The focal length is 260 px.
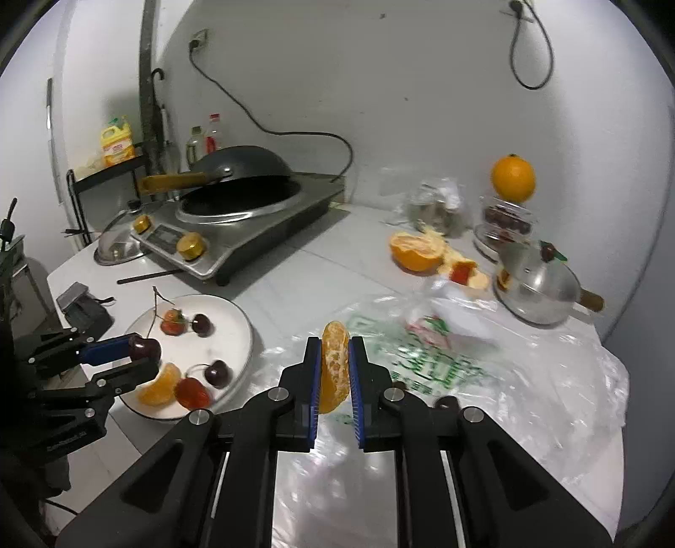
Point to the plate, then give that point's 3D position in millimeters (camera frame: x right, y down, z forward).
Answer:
[236,329], at (-116, 64, 291)

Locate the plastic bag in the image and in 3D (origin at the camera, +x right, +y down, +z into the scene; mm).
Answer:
[527, 379], at (233, 126, 231)

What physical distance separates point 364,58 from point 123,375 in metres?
0.72

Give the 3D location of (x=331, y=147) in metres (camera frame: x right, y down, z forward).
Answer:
(-0.006, -0.341, 0.634)

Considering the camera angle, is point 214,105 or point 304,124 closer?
point 304,124

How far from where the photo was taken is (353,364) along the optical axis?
0.324ft

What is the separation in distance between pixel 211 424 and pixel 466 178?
650 millimetres

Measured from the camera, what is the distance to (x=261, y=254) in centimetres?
45.3

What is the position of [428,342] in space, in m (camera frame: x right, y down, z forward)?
(0.102, 0.073, 0.262)

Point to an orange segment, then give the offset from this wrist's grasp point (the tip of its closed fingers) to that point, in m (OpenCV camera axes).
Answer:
(335,366), offset (0.000, 0.005, -0.016)

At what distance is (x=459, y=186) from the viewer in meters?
0.47

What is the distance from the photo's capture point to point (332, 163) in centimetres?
65.8

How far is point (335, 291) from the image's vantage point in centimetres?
38.6

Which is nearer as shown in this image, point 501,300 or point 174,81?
point 501,300

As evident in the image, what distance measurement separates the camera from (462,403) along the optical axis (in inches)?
8.90

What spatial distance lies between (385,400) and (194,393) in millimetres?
203

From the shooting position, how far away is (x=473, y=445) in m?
0.05

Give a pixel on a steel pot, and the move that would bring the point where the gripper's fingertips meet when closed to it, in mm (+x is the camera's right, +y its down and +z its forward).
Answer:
(536,287), offset (292, -20, 163)

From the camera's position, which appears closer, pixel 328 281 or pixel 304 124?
pixel 328 281

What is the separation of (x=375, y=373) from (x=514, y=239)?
48.1 cm

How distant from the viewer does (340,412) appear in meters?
0.23
